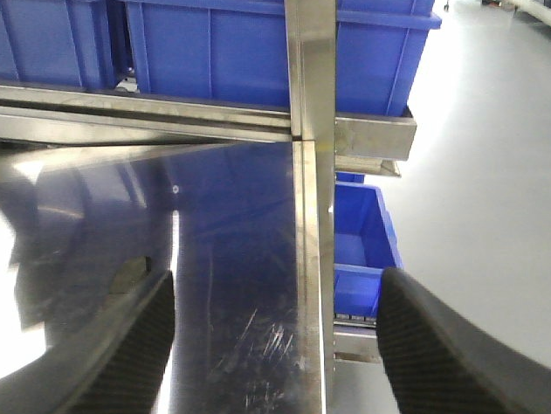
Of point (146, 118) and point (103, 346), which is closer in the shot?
point (103, 346)

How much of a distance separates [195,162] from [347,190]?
0.646 m

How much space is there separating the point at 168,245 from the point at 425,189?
140.6 cm

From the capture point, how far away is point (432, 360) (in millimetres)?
86

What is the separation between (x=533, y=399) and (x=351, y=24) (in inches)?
24.78

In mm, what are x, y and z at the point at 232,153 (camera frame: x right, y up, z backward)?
(-61, 77, -614)

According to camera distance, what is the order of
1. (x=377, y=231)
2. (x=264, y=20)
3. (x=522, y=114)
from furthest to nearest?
(x=522, y=114) → (x=377, y=231) → (x=264, y=20)

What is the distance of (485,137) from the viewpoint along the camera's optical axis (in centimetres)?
196.6

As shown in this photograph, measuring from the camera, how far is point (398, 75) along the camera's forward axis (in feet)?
2.152

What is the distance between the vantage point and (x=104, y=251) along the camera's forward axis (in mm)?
462

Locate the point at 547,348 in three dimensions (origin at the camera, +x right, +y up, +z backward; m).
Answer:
(0.704, -0.367, -1.135)

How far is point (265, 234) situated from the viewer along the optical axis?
0.466 m

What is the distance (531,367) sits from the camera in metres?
0.074

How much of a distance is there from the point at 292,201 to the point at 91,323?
428mm

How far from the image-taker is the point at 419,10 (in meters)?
0.607

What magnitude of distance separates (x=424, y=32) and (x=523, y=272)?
100.2 cm

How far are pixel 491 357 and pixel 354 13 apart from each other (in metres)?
0.602

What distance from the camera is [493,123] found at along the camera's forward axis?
2.063m

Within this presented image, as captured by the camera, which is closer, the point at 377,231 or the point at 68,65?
the point at 68,65

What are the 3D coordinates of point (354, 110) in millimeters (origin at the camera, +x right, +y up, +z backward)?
(128, 157, -697)

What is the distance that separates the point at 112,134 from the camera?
0.660 m

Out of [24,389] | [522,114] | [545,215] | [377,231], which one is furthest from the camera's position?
[522,114]
